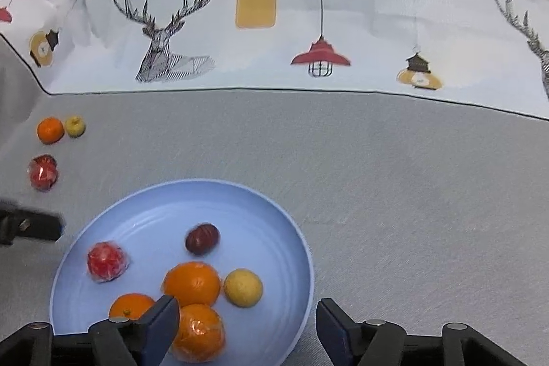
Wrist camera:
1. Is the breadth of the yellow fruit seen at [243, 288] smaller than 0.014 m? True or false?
false
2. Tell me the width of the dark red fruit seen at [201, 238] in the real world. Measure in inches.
I'd put it at 1.1 in.
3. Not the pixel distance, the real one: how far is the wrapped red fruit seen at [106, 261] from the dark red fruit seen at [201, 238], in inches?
That's roughly 3.1 in.
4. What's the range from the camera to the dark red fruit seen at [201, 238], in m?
The depth is 0.281 m.
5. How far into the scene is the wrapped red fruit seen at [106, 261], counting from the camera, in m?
The camera is 0.273 m from the wrapped red fruit seen at [106, 261].
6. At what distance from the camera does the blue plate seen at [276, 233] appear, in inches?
About 11.2 in from the camera.
